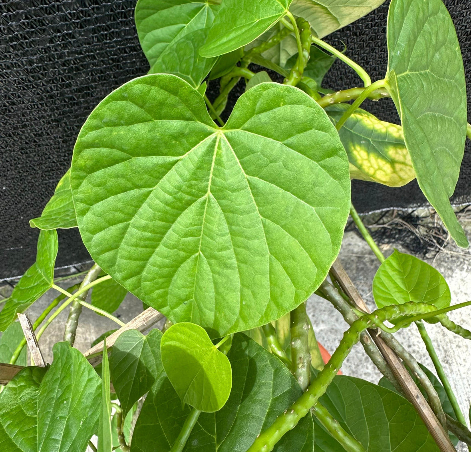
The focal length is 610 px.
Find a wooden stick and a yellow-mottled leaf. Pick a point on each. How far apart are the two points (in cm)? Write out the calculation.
Wooden stick: pixel (132, 325), depth ~ 38.3 cm
Yellow-mottled leaf: pixel (374, 148), depth ~ 45.1 cm
Offset in the image plane ~ 20.5 cm
Depth offset = 45.1 - 38.3 = 6.8 cm
Straight-line distance = sqrt(offset in the image plane**2 + depth offset**2) = sqrt(20.5**2 + 6.8**2) = 21.6 cm
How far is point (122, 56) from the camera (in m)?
0.522
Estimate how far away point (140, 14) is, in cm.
40.4
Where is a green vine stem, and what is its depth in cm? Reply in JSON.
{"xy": [441, 371], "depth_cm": 41.3}
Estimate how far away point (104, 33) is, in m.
0.500
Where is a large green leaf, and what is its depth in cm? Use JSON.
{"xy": [212, 200], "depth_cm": 31.9}
